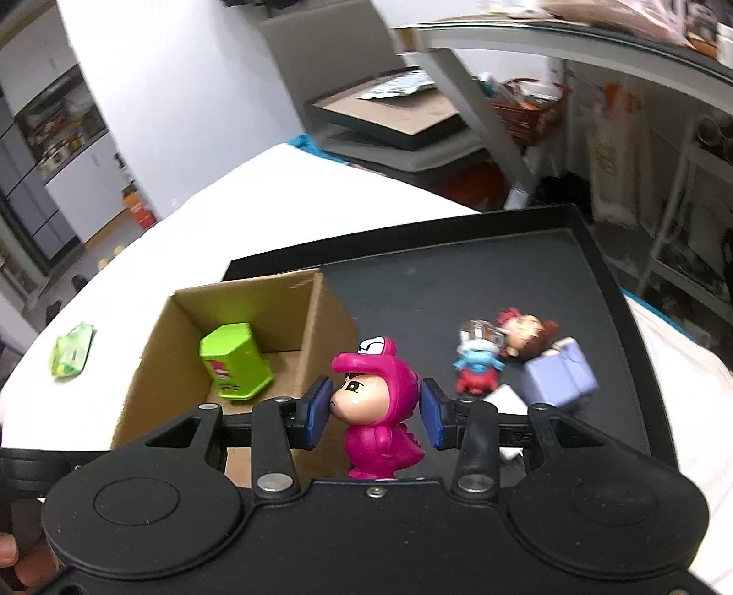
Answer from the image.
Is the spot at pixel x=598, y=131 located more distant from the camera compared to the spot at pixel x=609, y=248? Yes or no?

No

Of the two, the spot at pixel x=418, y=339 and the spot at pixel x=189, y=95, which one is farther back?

spot at pixel x=189, y=95

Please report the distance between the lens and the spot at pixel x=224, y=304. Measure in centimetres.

25.3

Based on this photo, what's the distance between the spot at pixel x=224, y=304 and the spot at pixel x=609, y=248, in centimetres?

85.1

